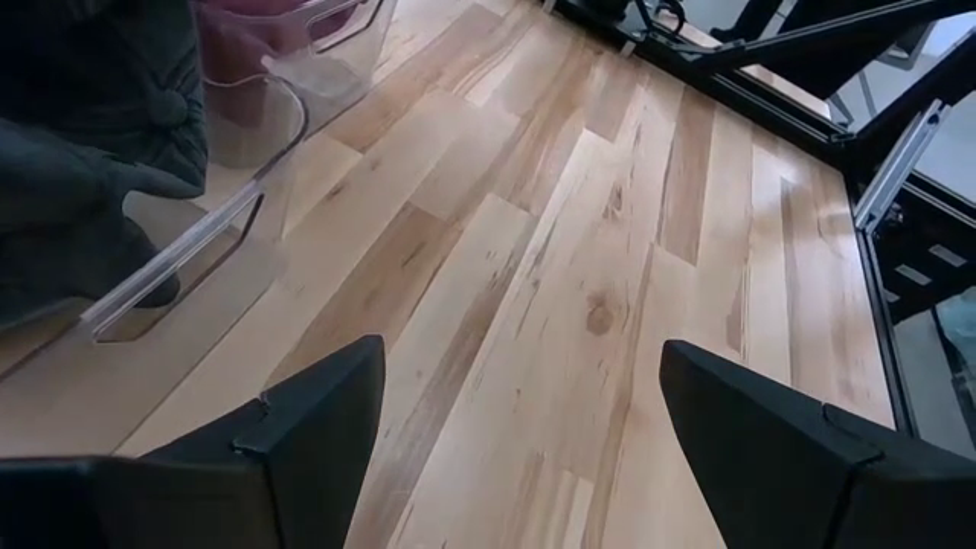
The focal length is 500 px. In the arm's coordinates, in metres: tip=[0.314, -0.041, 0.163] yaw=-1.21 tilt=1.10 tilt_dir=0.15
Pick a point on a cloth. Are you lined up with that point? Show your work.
Cloth: at (72, 44)
Going straight down, the gripper lands at: (383, 535)
Error right in the picture ≈ -0.169 m
Error up in the picture ≈ 0.143 m
Picture right, in the arm's axes = (cos(yaw), sin(yaw)) = (cos(-1.21), sin(-1.21)) = (0.353, -0.936)
Picture up, in the arm's axes = (-sin(yaw), cos(yaw)) = (0.936, 0.353)
Move = error right · picture right + error up · picture up = -0.169 · (0.353, -0.936) + 0.143 · (0.936, 0.353) = (0.074, 0.209) m
Target = tip + move = (0.314, -0.041) + (0.074, 0.209) = (0.388, 0.168) m
Distance to move = √(0.074² + 0.209²) = 0.222 m
Lined up (within 0.02 m)? 0.222 ≥ 0.02, so no
